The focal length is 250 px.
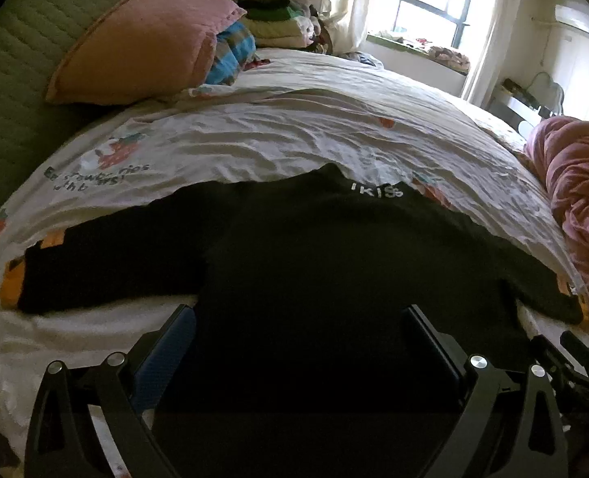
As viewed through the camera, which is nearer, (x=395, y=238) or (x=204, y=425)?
(x=204, y=425)

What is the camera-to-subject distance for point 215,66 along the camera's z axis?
0.509 meters

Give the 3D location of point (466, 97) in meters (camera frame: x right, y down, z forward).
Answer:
(1.927, -1.583, 1.969)

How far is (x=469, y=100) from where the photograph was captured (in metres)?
1.944

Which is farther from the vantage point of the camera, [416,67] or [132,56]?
[416,67]

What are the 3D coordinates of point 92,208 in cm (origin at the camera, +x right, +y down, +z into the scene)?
(-28.9, -4.3, 27.0)

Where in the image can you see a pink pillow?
(142, 42)

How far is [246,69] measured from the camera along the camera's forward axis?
32.36 inches

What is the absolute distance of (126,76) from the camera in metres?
0.398

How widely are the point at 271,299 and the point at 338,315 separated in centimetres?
6.2

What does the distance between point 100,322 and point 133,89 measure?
1.787 ft

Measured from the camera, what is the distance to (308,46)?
140.2 centimetres

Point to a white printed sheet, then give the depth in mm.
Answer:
(296, 123), 479 mm

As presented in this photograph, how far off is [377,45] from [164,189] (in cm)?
276.5

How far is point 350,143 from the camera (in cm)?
46.9

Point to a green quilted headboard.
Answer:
(8, 83)

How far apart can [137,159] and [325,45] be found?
7.083 feet

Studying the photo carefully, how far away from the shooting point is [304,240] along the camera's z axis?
0.270 meters

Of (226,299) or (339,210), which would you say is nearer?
(226,299)

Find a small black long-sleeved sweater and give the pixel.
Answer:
(337, 265)

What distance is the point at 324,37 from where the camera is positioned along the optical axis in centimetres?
161.9
